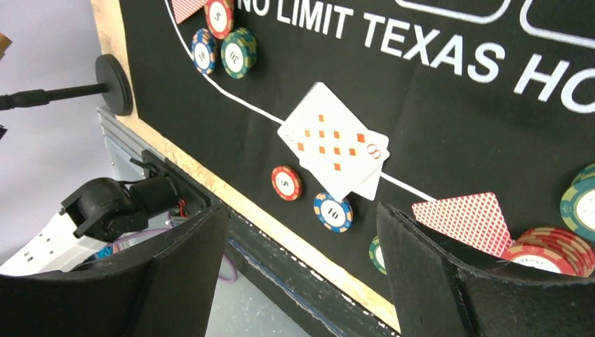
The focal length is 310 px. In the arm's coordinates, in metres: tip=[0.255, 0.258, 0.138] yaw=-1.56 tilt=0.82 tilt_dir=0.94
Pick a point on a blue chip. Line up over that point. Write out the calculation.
Blue chip: pixel (334, 211)
Spot straight below the gripper: (407, 162)
Error right in the picture ≈ -0.060 m
Error up in the picture ≈ -0.060 m
Picture right, in the arm's axes = (cos(yaw), sin(yaw)) = (cos(-1.56), sin(-1.56)) = (0.011, -1.000)
Picture up, in the arm's axes = (-sin(yaw), cos(yaw)) = (1.000, 0.011)
Move = error right · picture right + error up · picture up = -0.060 · (0.011, -1.000) + (-0.060) · (1.000, 0.011) = (-0.061, 0.059) m
Goal = tip + move = (0.255, 0.258) + (-0.061, 0.059) = (0.194, 0.317) m
Distance to move = √((-0.061)² + 0.059²) = 0.085 m
Lined up to begin with (within 0.02 m)? 0.085 ≥ 0.02, so no
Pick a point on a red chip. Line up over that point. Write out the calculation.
Red chip: pixel (285, 182)
Spot straight below the gripper: (407, 162)
Error right in the picture ≈ -0.127 m
Error up in the picture ≈ -0.050 m
Picture right, in the arm's axes = (cos(yaw), sin(yaw)) = (cos(-1.56), sin(-1.56)) = (0.011, -1.000)
Picture up, in the arm's axes = (-sin(yaw), cos(yaw)) = (1.000, 0.011)
Move = error right · picture right + error up · picture up = -0.127 · (0.011, -1.000) + (-0.050) · (1.000, 0.011) = (-0.051, 0.126) m
Goal = tip + move = (0.255, 0.258) + (-0.051, 0.126) = (0.204, 0.384) m
Distance to move = √((-0.051)² + 0.126²) = 0.136 m
Lined up to begin with (within 0.02 m)? 0.136 ≥ 0.02, so no
